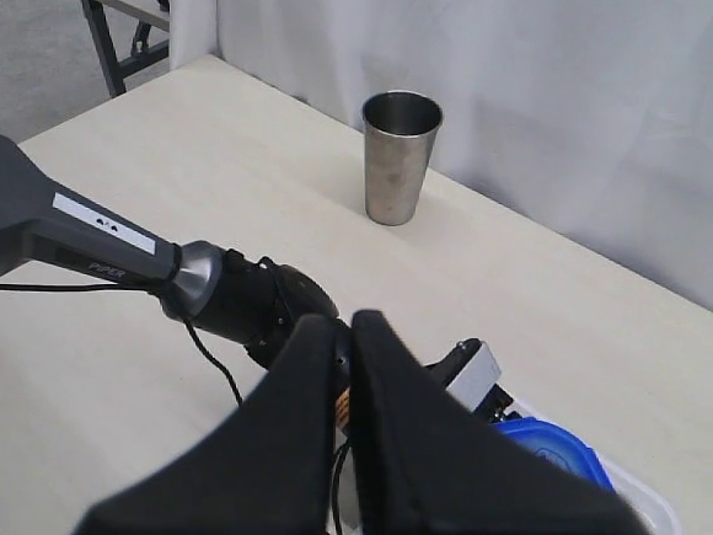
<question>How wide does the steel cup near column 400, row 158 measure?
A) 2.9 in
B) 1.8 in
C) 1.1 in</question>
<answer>A) 2.9 in</answer>
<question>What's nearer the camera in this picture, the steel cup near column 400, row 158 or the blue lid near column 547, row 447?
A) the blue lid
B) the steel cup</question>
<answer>A) the blue lid</answer>
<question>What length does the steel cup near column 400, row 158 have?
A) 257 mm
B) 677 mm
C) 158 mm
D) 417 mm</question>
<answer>C) 158 mm</answer>
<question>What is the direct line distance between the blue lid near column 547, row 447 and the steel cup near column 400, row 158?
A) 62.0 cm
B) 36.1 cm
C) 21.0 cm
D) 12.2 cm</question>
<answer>B) 36.1 cm</answer>
